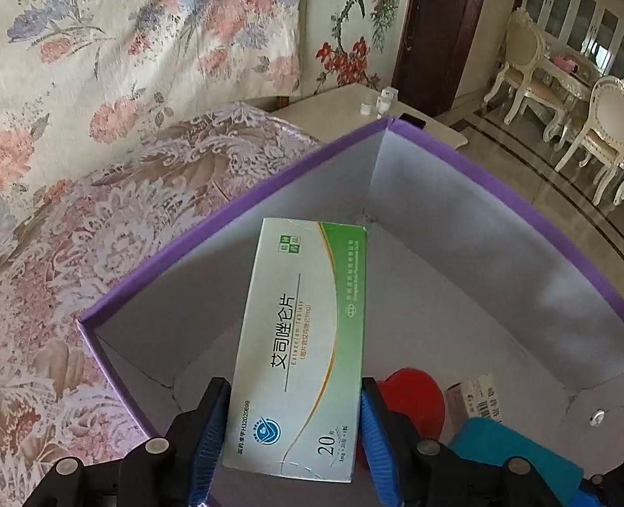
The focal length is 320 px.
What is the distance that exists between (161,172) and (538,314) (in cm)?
41.2

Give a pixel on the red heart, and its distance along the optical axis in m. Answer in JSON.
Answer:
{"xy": [415, 401], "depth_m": 0.166}

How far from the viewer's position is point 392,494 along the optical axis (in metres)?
0.060

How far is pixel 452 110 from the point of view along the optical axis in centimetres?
209.1

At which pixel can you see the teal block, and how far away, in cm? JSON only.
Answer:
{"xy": [526, 444], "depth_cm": 10.5}

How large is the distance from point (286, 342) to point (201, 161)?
307 mm

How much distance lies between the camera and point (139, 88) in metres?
0.498

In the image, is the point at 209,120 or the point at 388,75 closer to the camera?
the point at 209,120

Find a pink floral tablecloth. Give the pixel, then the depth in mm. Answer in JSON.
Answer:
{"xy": [37, 308], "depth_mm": 225}

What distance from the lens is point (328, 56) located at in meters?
0.896

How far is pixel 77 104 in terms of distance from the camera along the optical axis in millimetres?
414

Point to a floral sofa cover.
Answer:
[37, 49]

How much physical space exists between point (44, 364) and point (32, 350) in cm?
2.4

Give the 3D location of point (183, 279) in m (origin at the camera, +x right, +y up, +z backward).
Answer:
(-0.064, -0.012, -0.150)

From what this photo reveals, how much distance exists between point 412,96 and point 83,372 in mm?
1787

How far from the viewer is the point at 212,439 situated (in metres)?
0.080

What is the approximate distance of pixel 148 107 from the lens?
21.33 inches

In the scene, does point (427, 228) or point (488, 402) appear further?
point (427, 228)

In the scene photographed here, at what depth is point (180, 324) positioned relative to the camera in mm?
172

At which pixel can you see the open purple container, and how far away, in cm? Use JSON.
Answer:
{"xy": [244, 204], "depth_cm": 15.7}

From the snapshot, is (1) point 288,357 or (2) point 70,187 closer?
(1) point 288,357

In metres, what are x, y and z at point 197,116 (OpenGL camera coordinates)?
(-0.164, 0.210, -0.423)
